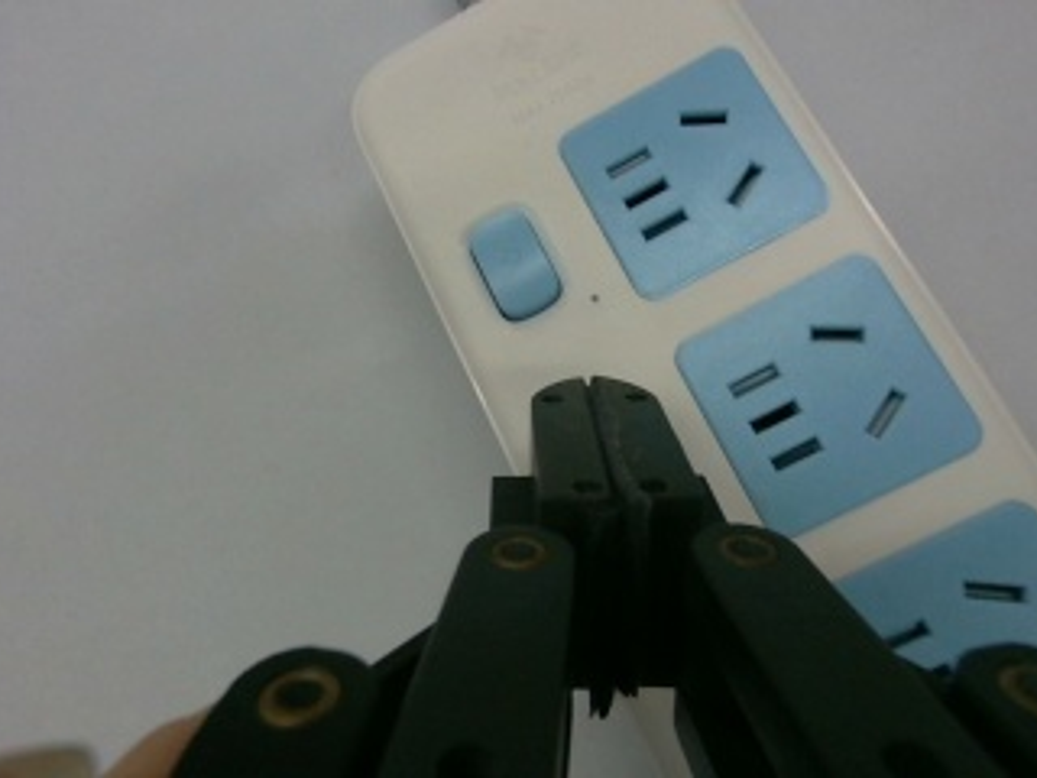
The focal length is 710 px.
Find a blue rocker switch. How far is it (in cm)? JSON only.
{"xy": [516, 260], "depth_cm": 11.8}
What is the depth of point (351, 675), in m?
0.059
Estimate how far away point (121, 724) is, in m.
0.150
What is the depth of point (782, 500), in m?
0.105
